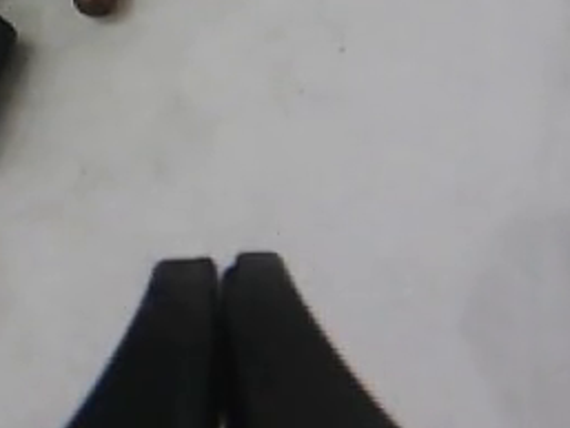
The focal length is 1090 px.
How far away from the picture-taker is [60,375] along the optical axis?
0.207m

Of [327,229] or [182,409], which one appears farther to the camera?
[327,229]

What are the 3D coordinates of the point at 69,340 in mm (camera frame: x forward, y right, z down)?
(209, -40, 23)

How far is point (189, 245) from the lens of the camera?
0.206 m

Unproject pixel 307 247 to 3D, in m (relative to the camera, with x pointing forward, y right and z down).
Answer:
(0.198, 0.004, 0.006)

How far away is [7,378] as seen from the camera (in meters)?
0.211

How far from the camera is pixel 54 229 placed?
8.62 inches

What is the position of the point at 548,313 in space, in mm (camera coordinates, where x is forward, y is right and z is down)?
(180, 41, 15)

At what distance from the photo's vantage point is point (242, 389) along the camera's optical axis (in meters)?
0.097

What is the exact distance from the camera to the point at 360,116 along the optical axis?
0.666ft

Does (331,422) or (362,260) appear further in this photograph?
(362,260)

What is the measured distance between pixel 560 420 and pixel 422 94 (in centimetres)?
6.0

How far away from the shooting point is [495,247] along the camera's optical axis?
0.610 ft

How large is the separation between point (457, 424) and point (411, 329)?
1.6 centimetres

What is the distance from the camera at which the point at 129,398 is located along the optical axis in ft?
0.320

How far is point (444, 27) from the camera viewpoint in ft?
0.666

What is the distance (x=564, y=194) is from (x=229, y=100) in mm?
67

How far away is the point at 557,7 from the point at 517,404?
0.070 meters

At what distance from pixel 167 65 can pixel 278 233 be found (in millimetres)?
47

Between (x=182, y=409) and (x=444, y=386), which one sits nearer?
(x=182, y=409)
